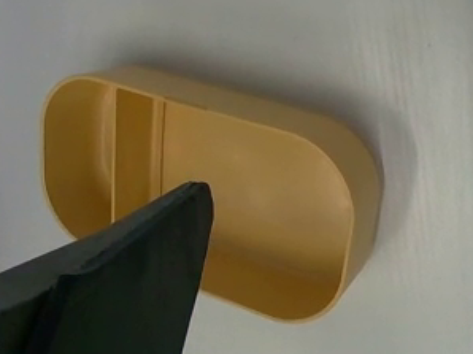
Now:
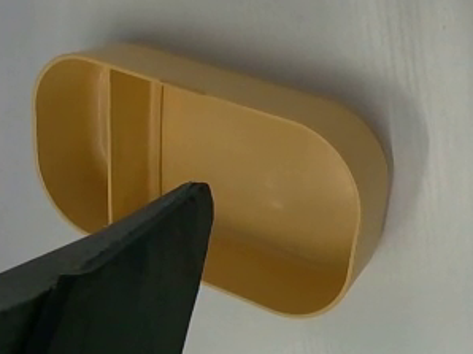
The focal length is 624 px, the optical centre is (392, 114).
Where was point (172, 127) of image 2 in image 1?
[173, 146]
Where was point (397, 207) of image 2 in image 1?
[388, 216]
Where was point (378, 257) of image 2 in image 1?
[370, 266]
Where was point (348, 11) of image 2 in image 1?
[340, 32]
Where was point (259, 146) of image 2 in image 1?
[256, 162]
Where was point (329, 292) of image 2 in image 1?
[323, 298]
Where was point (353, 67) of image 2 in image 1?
[345, 84]
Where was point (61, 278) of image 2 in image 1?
on the gripper
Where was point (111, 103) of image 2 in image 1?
[116, 122]
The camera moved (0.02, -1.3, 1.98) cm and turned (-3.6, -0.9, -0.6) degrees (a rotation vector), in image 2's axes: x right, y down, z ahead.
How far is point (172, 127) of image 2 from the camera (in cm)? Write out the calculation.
Same point in image 1: (173, 146)
Lens distortion: small
With the camera's turn undone = (173, 146) rotated by (3.6, 0.9, 0.6) degrees = (184, 104)
Shift in y = 104 - 127 = -23 px
Pixels from centre = 104 - 114 = -10 px
Depth = (focal length * move down - pixels from centre * move ahead) / shift = (624 * (-1.3) - (-10) * 1.98) / (-23) = (-811.2 - (-19.8)) / (-23) = -791.4 / (-23) = 34.4 cm
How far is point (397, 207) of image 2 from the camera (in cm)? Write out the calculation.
Same point in image 1: (388, 216)
Lens distortion: small
With the camera's turn undone = (388, 216) rotated by (3.6, 0.9, 0.6) degrees = (397, 176)
Shift in y = 176 - 207 = -31 px
Pixels from centre = 176 - 114 = 62 px
Depth = (focal length * move down - pixels from centre * move ahead) / shift = (624 * (-1.3) - 62 * 1.98) / (-31) = (-811.2 - 122.76) / (-31) = -933.96 / (-31) = 30.1 cm
